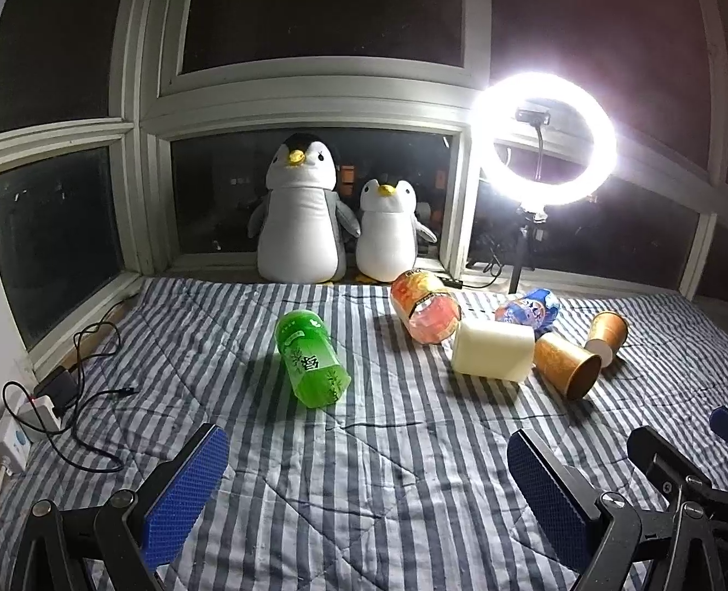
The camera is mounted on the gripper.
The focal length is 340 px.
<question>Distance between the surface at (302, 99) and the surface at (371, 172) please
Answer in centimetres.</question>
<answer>21.9cm</answer>
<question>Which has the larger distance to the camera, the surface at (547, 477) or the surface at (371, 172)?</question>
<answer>the surface at (371, 172)</answer>
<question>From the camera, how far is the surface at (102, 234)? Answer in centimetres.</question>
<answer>57.9cm</answer>
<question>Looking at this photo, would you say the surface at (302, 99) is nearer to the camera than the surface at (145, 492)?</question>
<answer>no</answer>
